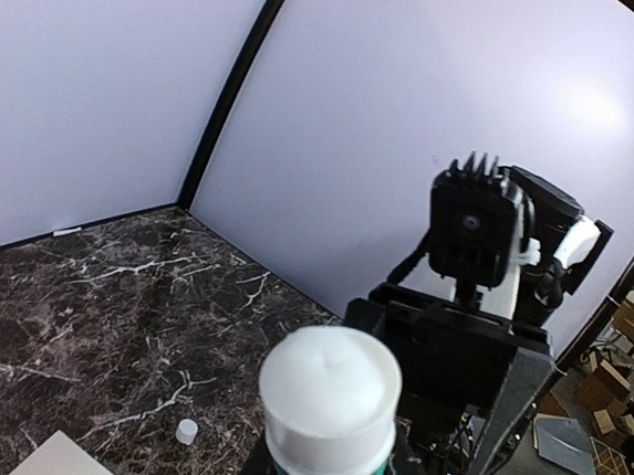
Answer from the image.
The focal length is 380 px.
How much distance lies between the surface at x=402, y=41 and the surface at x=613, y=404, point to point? Approximately 368.7 cm.
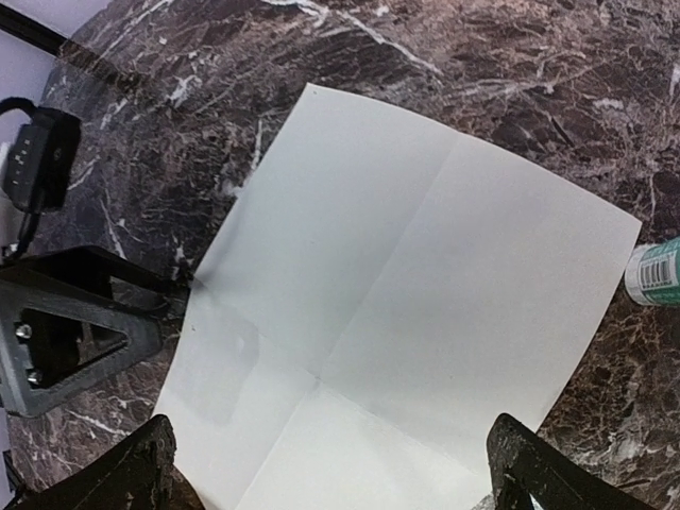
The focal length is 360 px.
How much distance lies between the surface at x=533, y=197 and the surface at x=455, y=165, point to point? Approximately 3.8 cm.
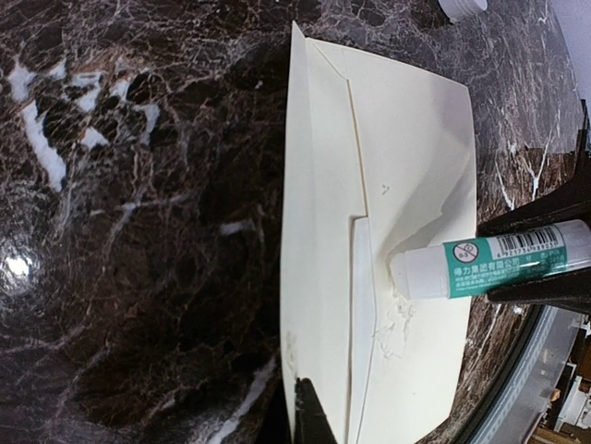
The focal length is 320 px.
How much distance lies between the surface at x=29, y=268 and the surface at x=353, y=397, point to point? Approximately 13.3 cm.
